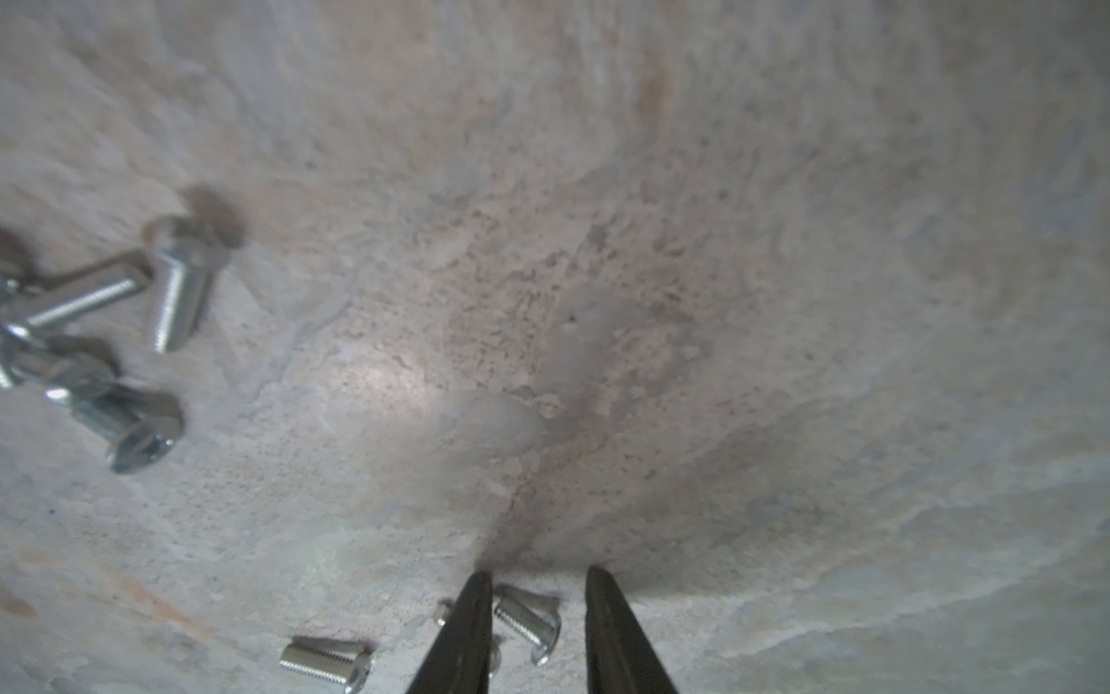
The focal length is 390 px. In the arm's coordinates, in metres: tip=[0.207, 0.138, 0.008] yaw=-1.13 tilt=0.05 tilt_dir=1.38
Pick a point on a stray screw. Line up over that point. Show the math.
Stray screw: at (537, 627)
Spot straight below the gripper: (541, 584)
Gap right in the image ≈ 0.000 m
Gap up in the image ≈ -0.012 m
Image right, in the arm's axes = (cos(yaw), sin(yaw)) = (cos(-1.13), sin(-1.13)) = (0.427, -0.904)
Image up, in the arm's axes = (-sin(yaw), cos(yaw)) = (0.904, 0.427)
Move = gap right × image right + gap up × image up = 0.000 × (0.427, -0.904) + (-0.012) × (0.904, 0.427) = (-0.011, -0.005) m
New position = tip + move = (0.207, 0.138) + (-0.011, -0.005) = (0.196, 0.133) m
Length of the move = √((-0.011)² + (-0.005)²) = 0.012 m
Lined up already (within 0.02 m)? 0.012 < 0.02, so yes
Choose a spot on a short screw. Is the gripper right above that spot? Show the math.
Short screw: at (140, 439)
Spot straight below the gripper: (541, 584)
Gap right in the image ≈ -0.075 m
Gap up in the image ≈ 0.043 m
Image right, in the arm's axes = (cos(yaw), sin(yaw)) = (cos(-1.13), sin(-1.13)) = (0.427, -0.904)
Image up, in the arm's axes = (-sin(yaw), cos(yaw)) = (0.904, 0.427)
Move = gap right × image right + gap up × image up = -0.075 × (0.427, -0.904) + 0.043 × (0.904, 0.427) = (0.007, 0.086) m
New position = tip + move = (0.207, 0.138) + (0.007, 0.086) = (0.214, 0.224) m
Length of the move = √(0.007² + 0.086²) = 0.086 m
Lined up (within 0.02 m)? 0.086 ≥ 0.02, so no
